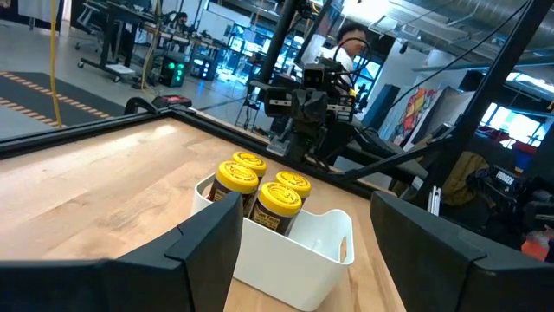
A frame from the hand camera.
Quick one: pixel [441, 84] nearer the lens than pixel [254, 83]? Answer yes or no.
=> No
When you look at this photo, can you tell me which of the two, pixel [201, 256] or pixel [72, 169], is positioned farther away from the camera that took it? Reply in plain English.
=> I think pixel [72, 169].
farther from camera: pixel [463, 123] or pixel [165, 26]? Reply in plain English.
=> Pixel [165, 26] is further away.
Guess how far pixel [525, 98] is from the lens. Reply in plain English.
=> Roughly 4.381 m.
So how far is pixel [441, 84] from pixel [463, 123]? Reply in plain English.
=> That's roughly 5.091 m.
